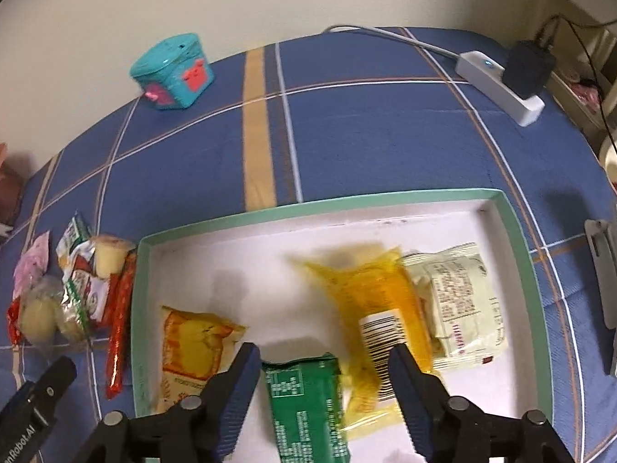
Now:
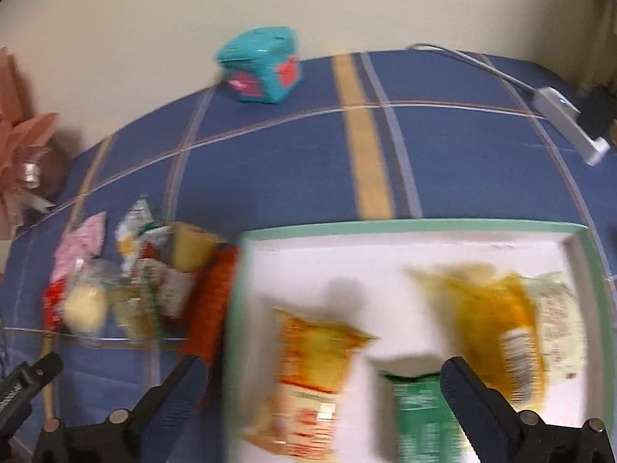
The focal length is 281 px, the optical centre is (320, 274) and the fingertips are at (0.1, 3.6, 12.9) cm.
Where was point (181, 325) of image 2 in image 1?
[104, 327]
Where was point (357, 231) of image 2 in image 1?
[232, 225]
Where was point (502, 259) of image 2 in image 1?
[395, 236]
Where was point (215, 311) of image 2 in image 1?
[121, 311]
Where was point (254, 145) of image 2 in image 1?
[162, 153]
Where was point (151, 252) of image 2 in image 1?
[80, 263]
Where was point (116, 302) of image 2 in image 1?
[56, 312]
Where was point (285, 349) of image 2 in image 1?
[167, 341]
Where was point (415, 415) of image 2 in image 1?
[285, 403]
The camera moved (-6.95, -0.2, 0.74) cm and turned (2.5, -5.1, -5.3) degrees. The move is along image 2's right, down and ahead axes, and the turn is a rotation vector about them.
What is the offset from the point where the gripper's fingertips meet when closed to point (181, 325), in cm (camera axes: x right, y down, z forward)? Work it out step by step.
In image 1: (104, 327)
Lens distortion: too large to triangulate
Depth by eye ≈ 20.9 cm
Right of the camera ≈ -11.5 cm
Down from the camera ≈ 4.2 cm
Offset = (right, down, depth) − fingertips = (-11.5, 4.2, 20.9) − (0.1, 3.6, 12.9) = (-11.6, 0.6, 8.0) cm
If I closed now, would that point be between the fingertips? no
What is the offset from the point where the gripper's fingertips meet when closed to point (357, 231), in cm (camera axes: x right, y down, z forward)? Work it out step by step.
In image 1: (232, 225)
Lens distortion: small
Corrected for the turn = (232, 225) rotated by (-2.5, 5.1, 5.3) degrees = (263, 232)
Parallax in x = 263 − 357 = -94 px
Pixels from centre = 263 − 320 = -57 px
Depth = (focal length × move right − pixels from centre × move ahead) / parallax = (281 × (-6.95) − (-57) × 0.74) / (-94) = (-1952.95 − (-42.18)) / (-94) = -1910.77 / (-94) = 20.3 cm
Right of the camera = (x − centre x) × depth / focal length = (357 − 320) × 20.3 / 281 = 2.7 cm
Down from the camera = (y − centre y) × depth / focal length = (231 − 274) × 20.3 / 281 = -3.1 cm
Offset = (right, down, depth) − fingertips = (2.7, -3.1, 20.3) − (0.1, 3.6, 12.9) = (2.6, -6.7, 7.4) cm
If I closed now, would that point be between the fingertips? no
